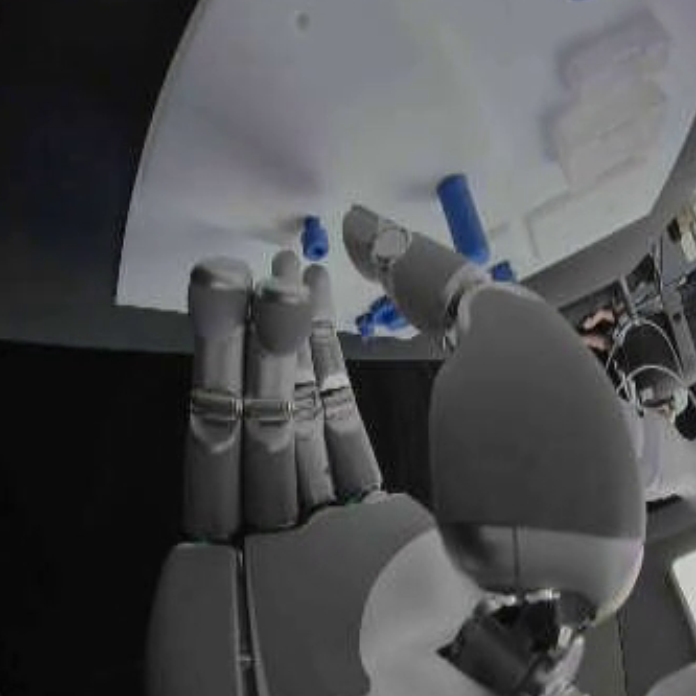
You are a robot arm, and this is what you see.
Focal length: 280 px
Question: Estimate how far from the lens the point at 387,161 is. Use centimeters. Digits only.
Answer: 12.5

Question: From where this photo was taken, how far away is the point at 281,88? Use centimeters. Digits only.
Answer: 8.4

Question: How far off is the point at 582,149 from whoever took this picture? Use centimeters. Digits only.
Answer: 11.7

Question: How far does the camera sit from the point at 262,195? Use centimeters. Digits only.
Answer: 12.8

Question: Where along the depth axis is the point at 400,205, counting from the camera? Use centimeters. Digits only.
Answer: 15.6

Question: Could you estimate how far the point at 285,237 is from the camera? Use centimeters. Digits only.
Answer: 16.2

